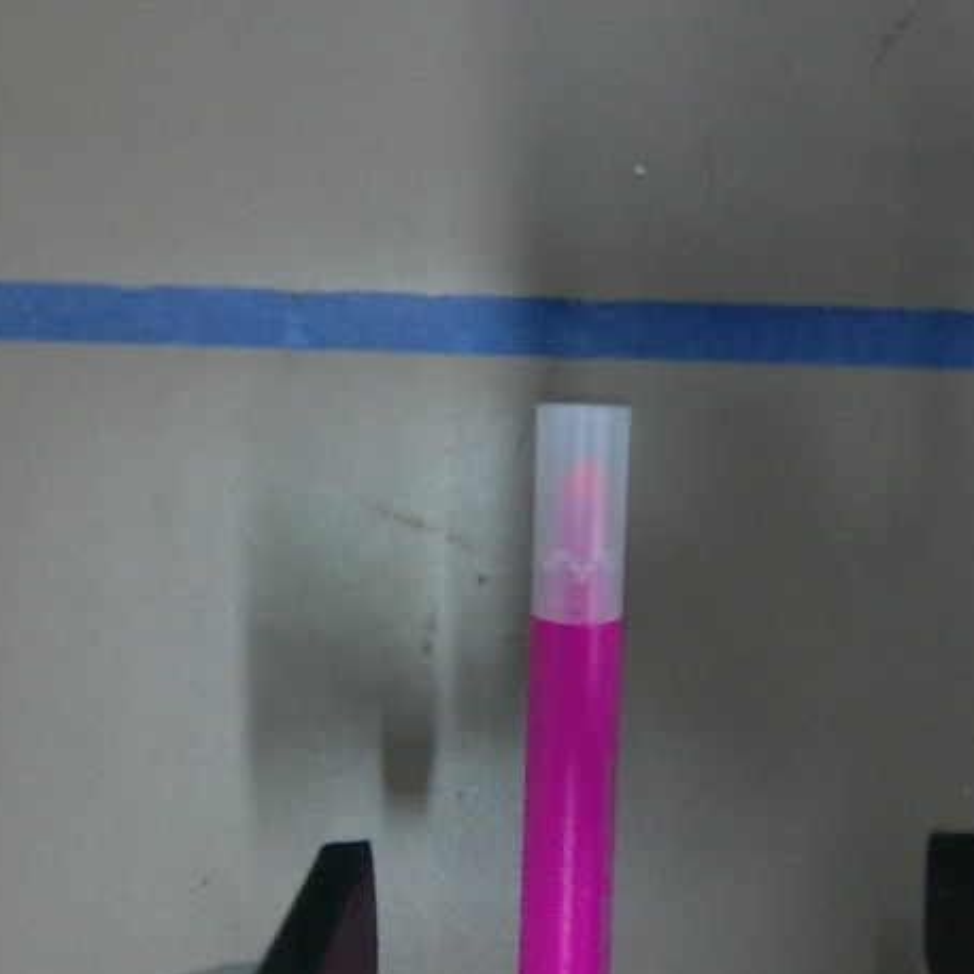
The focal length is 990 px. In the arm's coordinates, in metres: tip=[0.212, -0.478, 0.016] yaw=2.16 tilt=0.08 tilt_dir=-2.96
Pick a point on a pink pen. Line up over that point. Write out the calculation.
Pink pen: pixel (577, 785)
Where the gripper would land: (636, 830)
Offset right in the picture ≈ -0.011 m
Offset up in the picture ≈ 0.011 m
Picture right, in the arm's axes = (cos(yaw), sin(yaw)) = (cos(2.16), sin(2.16)) = (-0.556, 0.831)
Picture up, in the arm's axes = (-sin(yaw), cos(yaw)) = (-0.831, -0.556)
Move = offset right · picture right + offset up · picture up = -0.011 · (-0.556, 0.831) + 0.011 · (-0.831, -0.556) = (-0.003, -0.015) m
Goal = tip + move = (0.212, -0.478) + (-0.003, -0.015) = (0.209, -0.493) m
Length of the move = √((-0.003)² + (-0.015)²) = 0.015 m
Lined up already (within 0.02 m)? 0.015 < 0.02, so yes
